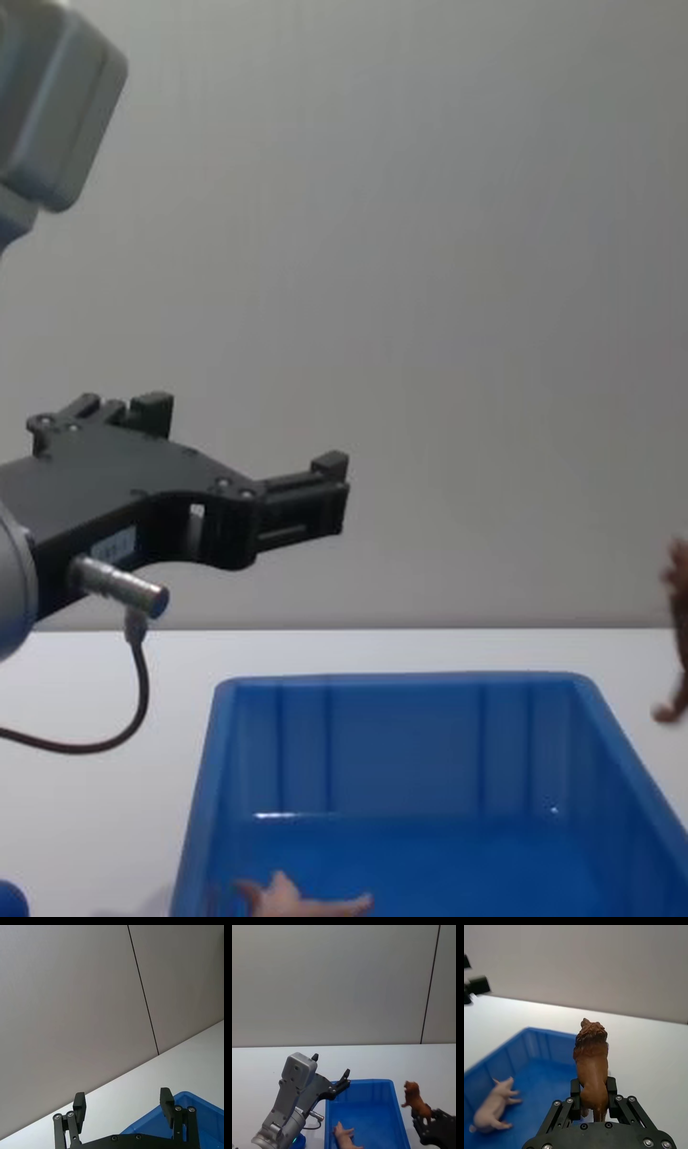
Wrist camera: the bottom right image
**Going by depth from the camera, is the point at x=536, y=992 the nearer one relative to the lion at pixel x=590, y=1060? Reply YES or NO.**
NO

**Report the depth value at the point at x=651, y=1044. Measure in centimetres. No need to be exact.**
Maybe 43 centimetres.

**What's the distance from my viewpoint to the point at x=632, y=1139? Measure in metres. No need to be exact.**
0.10 metres or so.

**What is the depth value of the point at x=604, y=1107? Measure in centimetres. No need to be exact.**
The camera is 15 centimetres from the point at x=604, y=1107.

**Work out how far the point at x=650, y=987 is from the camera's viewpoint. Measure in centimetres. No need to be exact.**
50 centimetres or so.

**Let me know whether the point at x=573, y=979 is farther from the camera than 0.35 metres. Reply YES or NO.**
YES

